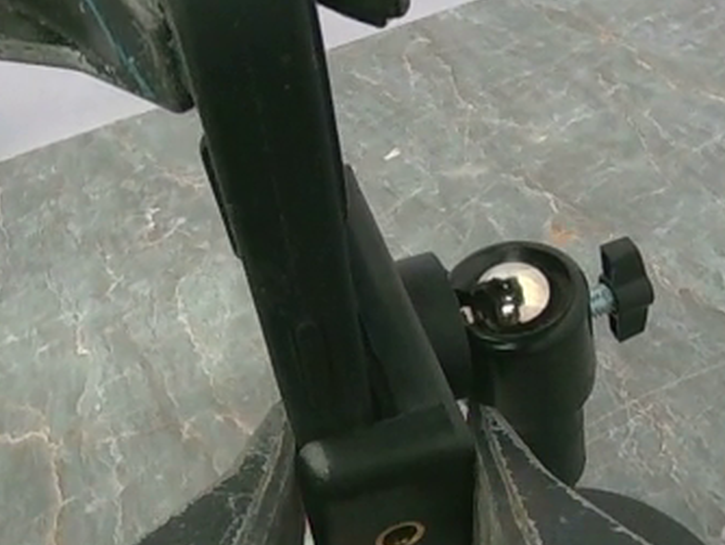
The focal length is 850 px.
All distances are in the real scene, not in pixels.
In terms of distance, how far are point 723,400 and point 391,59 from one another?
34.1 cm

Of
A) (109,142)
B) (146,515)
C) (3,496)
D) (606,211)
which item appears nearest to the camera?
(146,515)

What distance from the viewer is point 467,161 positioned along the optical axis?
472 millimetres

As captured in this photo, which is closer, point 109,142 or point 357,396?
point 357,396

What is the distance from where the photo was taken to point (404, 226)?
446mm

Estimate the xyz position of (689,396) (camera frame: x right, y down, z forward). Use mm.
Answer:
(129, 49, 326)

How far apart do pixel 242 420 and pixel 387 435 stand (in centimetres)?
28.0

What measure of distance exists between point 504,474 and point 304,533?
27 millimetres

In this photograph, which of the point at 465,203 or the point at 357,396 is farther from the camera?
the point at 465,203

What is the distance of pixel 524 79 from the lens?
51.7 centimetres

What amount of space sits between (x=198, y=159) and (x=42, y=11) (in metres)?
0.421

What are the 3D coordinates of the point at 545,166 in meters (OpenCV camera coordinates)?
(0.098, -0.057, 0.453)

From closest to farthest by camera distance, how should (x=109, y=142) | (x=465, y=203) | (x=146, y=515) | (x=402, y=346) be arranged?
1. (x=402, y=346)
2. (x=146, y=515)
3. (x=465, y=203)
4. (x=109, y=142)

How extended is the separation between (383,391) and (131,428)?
305mm

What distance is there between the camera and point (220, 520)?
0.300ft

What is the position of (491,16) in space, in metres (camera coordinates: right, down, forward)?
(0.089, -0.174, 0.582)

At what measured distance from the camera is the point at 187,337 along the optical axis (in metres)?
0.430

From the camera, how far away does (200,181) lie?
530 mm

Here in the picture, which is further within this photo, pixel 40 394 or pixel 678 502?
pixel 40 394

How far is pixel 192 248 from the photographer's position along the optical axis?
0.482 meters

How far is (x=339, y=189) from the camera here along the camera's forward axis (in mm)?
94

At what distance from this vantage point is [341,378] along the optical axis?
107 millimetres

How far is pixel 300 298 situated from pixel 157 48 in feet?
0.114
